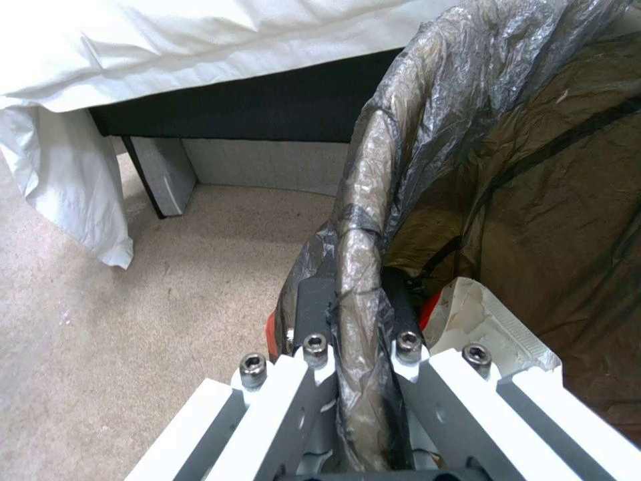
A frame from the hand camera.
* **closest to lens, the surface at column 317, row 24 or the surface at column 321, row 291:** surface at column 321, row 291
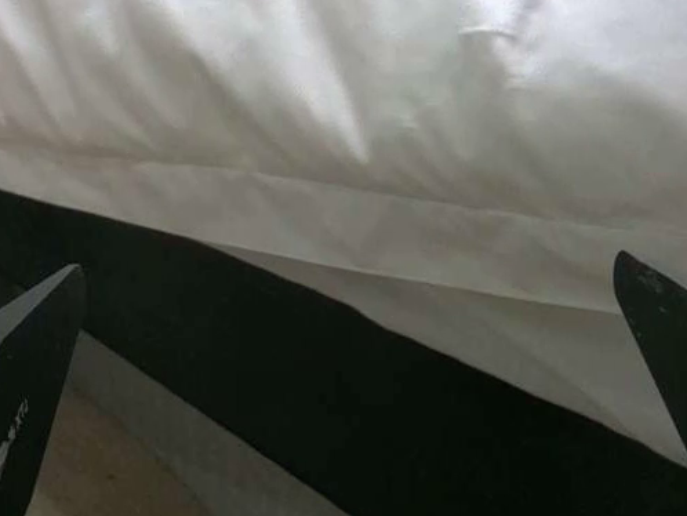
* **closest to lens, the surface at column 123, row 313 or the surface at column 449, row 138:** surface at column 449, row 138
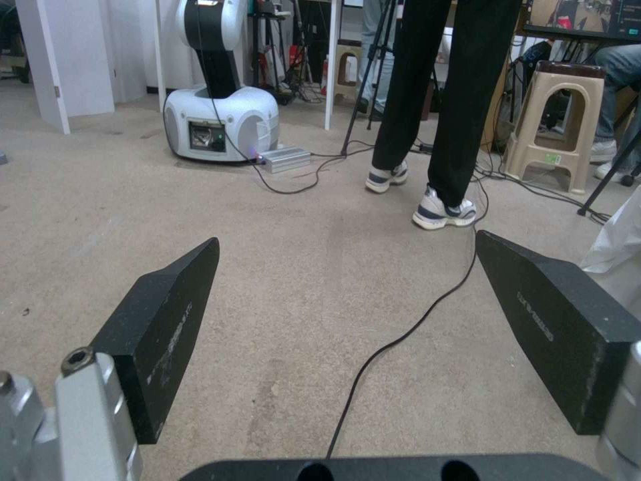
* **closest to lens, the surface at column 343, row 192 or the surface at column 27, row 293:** surface at column 27, row 293
